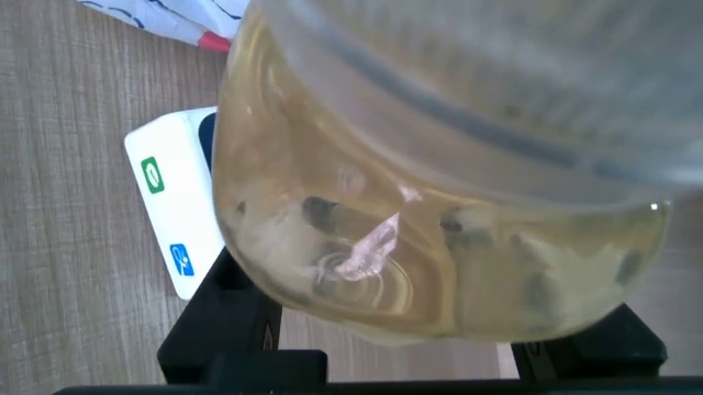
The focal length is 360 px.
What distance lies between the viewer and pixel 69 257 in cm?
16.7

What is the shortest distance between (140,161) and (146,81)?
5.3 centimetres

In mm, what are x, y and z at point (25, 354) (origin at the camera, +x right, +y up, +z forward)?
(-140, -68, 153)

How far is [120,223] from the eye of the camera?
183 mm

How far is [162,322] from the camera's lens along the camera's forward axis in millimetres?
193

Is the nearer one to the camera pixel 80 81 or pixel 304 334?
pixel 80 81

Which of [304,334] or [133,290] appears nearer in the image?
[133,290]

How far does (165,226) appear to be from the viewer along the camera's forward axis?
0.590 ft

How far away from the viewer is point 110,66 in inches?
7.42

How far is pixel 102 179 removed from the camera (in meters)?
0.180

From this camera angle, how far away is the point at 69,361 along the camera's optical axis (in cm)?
16.4

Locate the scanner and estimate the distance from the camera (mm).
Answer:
[176, 225], 175 mm

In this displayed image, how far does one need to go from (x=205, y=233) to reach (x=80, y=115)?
0.089 metres

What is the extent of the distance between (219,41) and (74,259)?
130mm

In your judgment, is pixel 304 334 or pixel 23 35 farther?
pixel 304 334

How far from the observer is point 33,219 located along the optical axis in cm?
16.0

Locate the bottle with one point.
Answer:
[439,165]

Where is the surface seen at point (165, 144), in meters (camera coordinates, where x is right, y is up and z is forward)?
(-0.086, 0.024, 0.165)

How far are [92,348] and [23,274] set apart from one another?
45 mm
